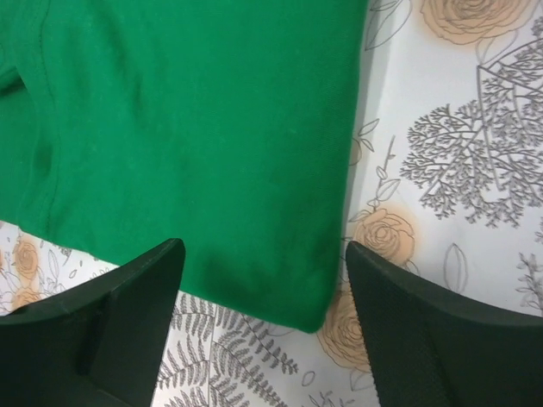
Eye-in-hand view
- Work out how much farther the spot at pixel 234,61 lies from the camera than the spot at pixel 488,265 does.
- 0.022 m farther.
- Find the distance between the spot at pixel 493,81 and the camera.
- The depth is 0.132 m.
- I'd like to know the distance between the spot at pixel 114,12 and the spot at pixel 493,81.
- Around 0.190 m.
- What depth does the camera see the spot at pixel 114,12 at?
- Around 0.184 m.
- farther from camera: the spot at pixel 340,322 or the spot at pixel 15,272?
- The spot at pixel 15,272, it's more distant.
- Depth of the spot at pixel 373,134 from the viewer?
- 0.149 m.
- Estimate the distance that separates the spot at pixel 373,134 and the spot at pixel 340,322.
- 0.086 m or so.
- Estimate the distance that separates the spot at pixel 234,61 and the spot at pixel 488,265.
- Somewhere around 0.138 m.
